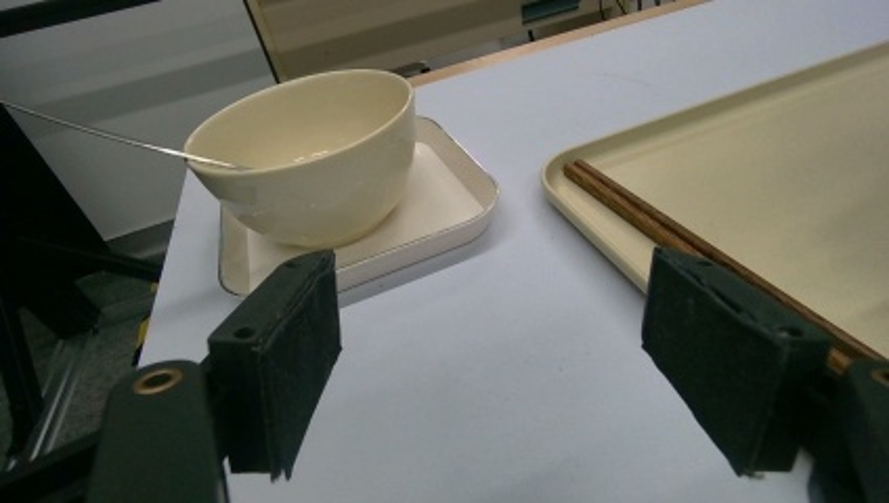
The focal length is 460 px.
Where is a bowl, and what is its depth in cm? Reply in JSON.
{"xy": [319, 133], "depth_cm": 28.9}
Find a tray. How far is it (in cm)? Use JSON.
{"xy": [439, 216], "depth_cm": 25.8}
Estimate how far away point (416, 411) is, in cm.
17.0
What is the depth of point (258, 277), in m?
0.244
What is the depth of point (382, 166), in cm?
21.7
